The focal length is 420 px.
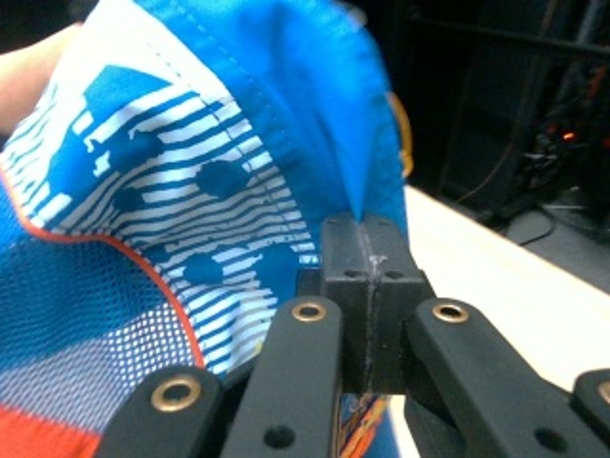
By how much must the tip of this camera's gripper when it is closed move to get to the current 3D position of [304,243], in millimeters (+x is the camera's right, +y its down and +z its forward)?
(-11, -2, 28)

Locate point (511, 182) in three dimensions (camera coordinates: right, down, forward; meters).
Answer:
(0.806, -0.182, 1.592)

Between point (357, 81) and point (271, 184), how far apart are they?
4.1 cm

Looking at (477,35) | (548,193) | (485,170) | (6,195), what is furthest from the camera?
(548,193)

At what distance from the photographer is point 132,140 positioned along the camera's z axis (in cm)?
12.4

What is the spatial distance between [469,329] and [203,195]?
98 mm

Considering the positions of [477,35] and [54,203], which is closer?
[54,203]

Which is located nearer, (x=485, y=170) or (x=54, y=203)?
(x=54, y=203)

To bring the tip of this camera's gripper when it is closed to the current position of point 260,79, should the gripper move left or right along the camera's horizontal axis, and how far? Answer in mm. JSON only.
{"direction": "left", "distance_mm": 22}

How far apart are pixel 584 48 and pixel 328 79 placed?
118.0 centimetres

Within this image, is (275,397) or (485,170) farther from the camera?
(485,170)

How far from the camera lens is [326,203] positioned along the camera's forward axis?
133 mm

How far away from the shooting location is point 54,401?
149 mm

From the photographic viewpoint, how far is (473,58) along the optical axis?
54.59 inches

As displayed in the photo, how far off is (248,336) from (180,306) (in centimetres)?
3.0

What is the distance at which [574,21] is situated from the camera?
164.2cm

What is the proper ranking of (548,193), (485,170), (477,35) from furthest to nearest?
(548,193) → (485,170) → (477,35)

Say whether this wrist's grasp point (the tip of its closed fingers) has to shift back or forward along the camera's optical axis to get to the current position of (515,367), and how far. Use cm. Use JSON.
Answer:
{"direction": "back", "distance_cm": 5.3}

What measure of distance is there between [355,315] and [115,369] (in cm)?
11.3

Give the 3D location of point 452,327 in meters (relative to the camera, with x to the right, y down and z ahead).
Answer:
(0.025, 0.016, 0.069)

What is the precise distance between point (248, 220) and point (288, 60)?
5.5cm

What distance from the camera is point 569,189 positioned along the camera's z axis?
2.025 metres

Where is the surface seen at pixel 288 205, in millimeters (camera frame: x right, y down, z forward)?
(-5, -8, 131)

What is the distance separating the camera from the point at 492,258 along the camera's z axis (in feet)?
1.805

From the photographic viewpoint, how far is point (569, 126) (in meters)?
1.820

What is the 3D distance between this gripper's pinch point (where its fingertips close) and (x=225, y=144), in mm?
44

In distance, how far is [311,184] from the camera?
12.7cm
